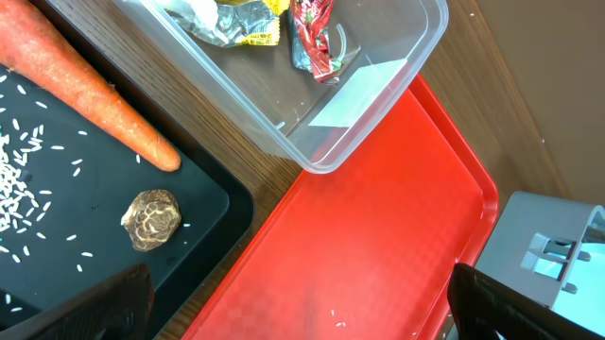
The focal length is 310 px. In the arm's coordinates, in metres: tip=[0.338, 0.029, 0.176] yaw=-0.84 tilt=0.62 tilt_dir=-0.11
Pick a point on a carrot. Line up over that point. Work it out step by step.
Carrot: pixel (90, 99)
Going straight down, the gripper lands at: (199, 198)
Offset right in the picture ~ -0.072 m
Offset up in the picture ~ 0.073 m
Picture right, in the arm's axes = (cos(yaw), sin(yaw)) = (cos(-0.84), sin(-0.84)) = (0.667, -0.745)
Picture up, in the arm's axes = (-sin(yaw), cos(yaw)) = (0.745, 0.667)
Move = offset right * picture right + offset up * picture up = -0.072 * (0.667, -0.745) + 0.073 * (0.745, 0.667) = (0.006, 0.102) m
Goal = tip + move = (0.338, 0.029) + (0.006, 0.102) = (0.344, 0.131) m
Distance to move = sqrt(0.006**2 + 0.102**2) = 0.102 m
Lined up already (within 0.02 m)? 0.102 >= 0.02, so no
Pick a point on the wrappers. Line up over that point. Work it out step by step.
Wrappers: pixel (317, 42)
Going straight down, the gripper lands at: (199, 198)
Offset right in the picture ~ 0.105 m
Offset up in the picture ~ 0.142 m
Picture right, in the arm's axes = (cos(yaw), sin(yaw)) = (cos(-0.84), sin(-0.84)) = (0.667, -0.745)
Picture up, in the arm's axes = (-sin(yaw), cos(yaw)) = (0.745, 0.667)
Move = offset right * picture right + offset up * picture up = 0.105 * (0.667, -0.745) + 0.142 * (0.745, 0.667) = (0.176, 0.016) m
Goal = tip + move = (0.338, 0.029) + (0.176, 0.016) = (0.514, 0.045) m
Distance to move = sqrt(0.176**2 + 0.016**2) = 0.177 m
Lined up already (within 0.02 m)? 0.177 >= 0.02, so no
